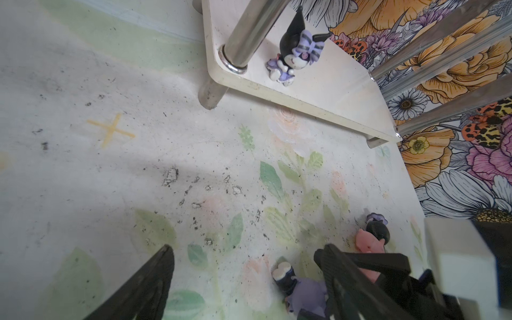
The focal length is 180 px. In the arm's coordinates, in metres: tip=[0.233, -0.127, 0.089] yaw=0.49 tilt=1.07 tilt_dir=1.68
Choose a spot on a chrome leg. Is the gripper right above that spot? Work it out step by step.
Chrome leg: at (249, 30)
Going straight down, the gripper lands at: (195, 257)
Gap right in the picture ≈ -0.013 m, ignoring height (the point only appears right of the landing spot because of the viewpoint)
Gap up in the picture ≈ 0.145 m
Picture right, in the arm's axes = (cos(yaw), sin(yaw)) = (cos(0.49), sin(0.49)) = (0.882, 0.471)
Picture up, in the arm's axes = (-sin(yaw), cos(yaw)) = (-0.471, 0.882)
Move = gap right × picture right + gap up × picture up = -0.013 × (0.882, 0.471) + 0.145 × (-0.471, 0.882) = (-0.080, 0.122) m
New position = tip + move = (0.233, -0.127) + (-0.080, 0.122) = (0.153, -0.005) m
Distance to move = √((-0.080)² + 0.122²) = 0.146 m
Lined up (within 0.02 m)? 0.146 ≥ 0.02, so no
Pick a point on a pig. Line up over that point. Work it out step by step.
Pig: at (370, 245)
Going straight down, the gripper lands at: (195, 257)
Gap right in the picture ≈ 0.260 m
Gap up in the picture ≈ 0.012 m
Picture right, in the arm's axes = (cos(yaw), sin(yaw)) = (cos(0.49), sin(0.49)) = (0.882, 0.471)
Picture up, in the arm's axes = (-sin(yaw), cos(yaw)) = (-0.471, 0.882)
Move = gap right × picture right + gap up × picture up = 0.260 × (0.882, 0.471) + 0.012 × (-0.471, 0.882) = (0.224, 0.133) m
New position = tip + move = (0.233, -0.127) + (0.224, 0.133) = (0.457, 0.006) m
Distance to move = √(0.224² + 0.133²) = 0.261 m
Lined up before the move (within 0.02 m)? 0.261 ≥ 0.02, so no
